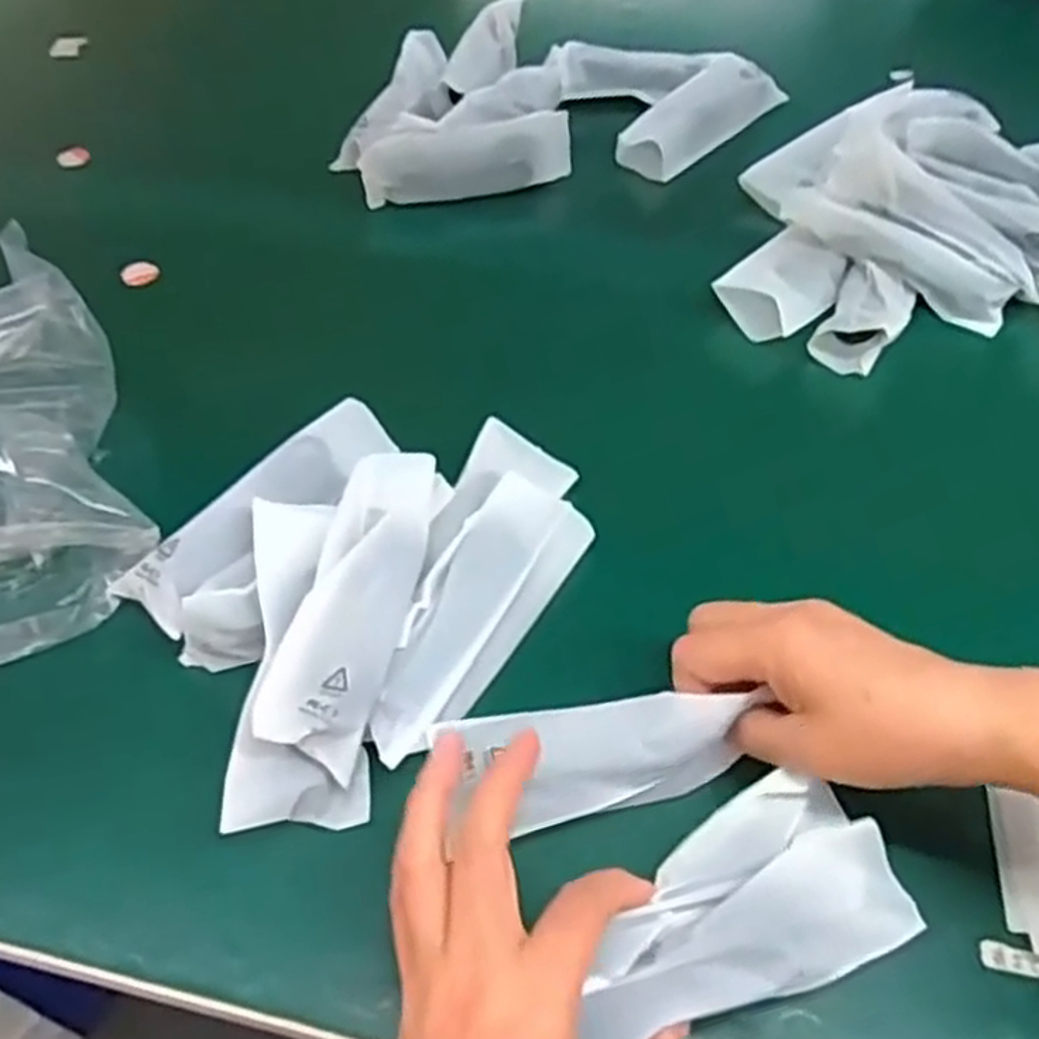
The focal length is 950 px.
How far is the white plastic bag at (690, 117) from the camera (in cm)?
73.2
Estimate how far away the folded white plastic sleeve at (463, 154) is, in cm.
68.5
